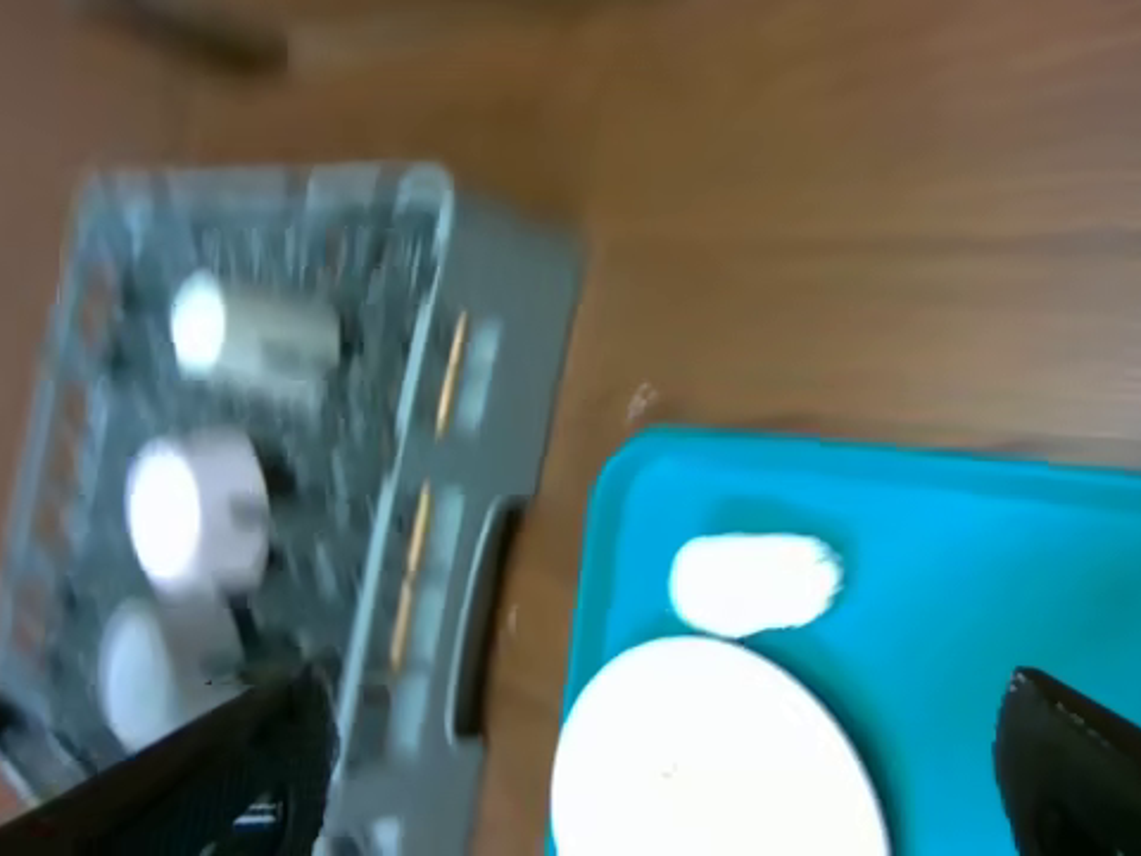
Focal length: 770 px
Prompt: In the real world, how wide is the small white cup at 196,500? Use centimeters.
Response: 10.4 centimeters.

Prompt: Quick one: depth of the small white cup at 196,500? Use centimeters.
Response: 51.8 centimeters.

